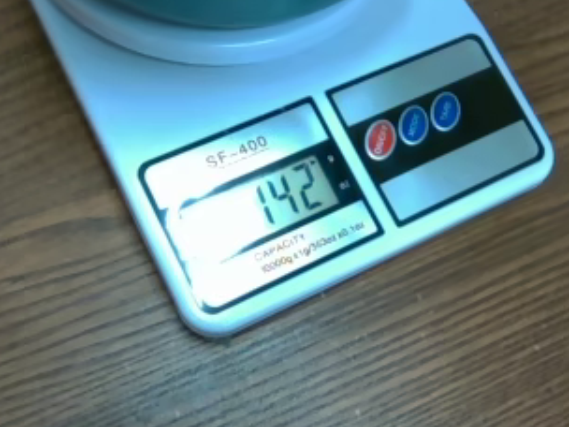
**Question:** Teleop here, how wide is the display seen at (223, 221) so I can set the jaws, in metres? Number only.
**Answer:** 0.020

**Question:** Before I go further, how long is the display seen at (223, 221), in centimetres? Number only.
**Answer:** 5.7

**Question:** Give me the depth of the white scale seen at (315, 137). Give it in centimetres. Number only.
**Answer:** 21.4

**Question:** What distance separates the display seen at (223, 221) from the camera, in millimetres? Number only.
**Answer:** 203

